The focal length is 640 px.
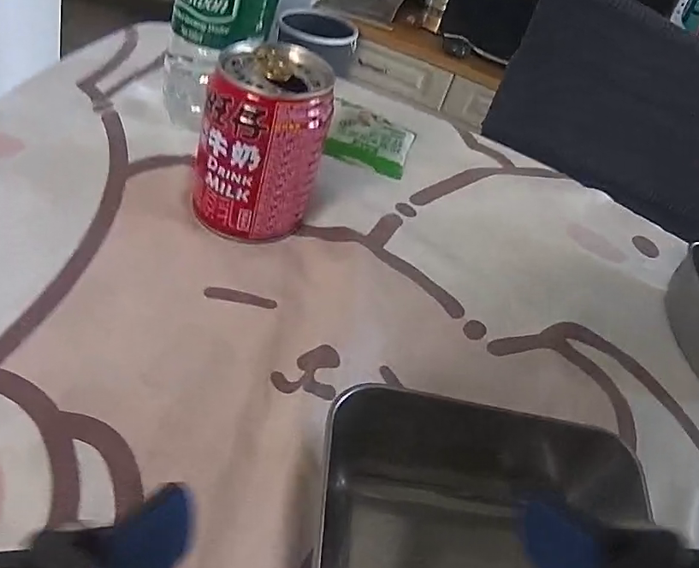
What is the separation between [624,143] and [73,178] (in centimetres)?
70.2

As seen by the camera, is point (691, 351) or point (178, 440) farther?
point (691, 351)

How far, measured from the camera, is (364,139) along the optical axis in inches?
17.13

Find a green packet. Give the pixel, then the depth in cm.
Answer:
(370, 141), 43.5 cm

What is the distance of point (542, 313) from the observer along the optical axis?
0.361 meters

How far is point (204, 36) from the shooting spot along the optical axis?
35.5cm

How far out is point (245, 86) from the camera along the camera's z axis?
0.289 metres

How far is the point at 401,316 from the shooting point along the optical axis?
1.076 feet

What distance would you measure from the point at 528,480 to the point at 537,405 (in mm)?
60

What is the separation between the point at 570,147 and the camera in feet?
2.679

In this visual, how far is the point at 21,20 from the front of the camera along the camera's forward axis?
2.854 feet

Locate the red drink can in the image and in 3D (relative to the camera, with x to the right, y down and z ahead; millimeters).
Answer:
[263,141], at (-41, -68, 298)

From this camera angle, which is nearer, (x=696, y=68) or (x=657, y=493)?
(x=657, y=493)

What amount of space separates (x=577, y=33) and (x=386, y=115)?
0.395 m

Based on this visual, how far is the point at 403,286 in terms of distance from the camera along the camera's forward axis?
13.52 inches

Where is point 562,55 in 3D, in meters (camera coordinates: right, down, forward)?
(0.265, -0.293, 0.740)

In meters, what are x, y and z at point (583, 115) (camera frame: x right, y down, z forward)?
(0.306, -0.226, 0.784)

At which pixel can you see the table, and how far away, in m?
[19,321], 0.266 m

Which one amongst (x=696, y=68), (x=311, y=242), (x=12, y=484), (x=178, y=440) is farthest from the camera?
(x=696, y=68)

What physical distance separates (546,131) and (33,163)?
0.662m
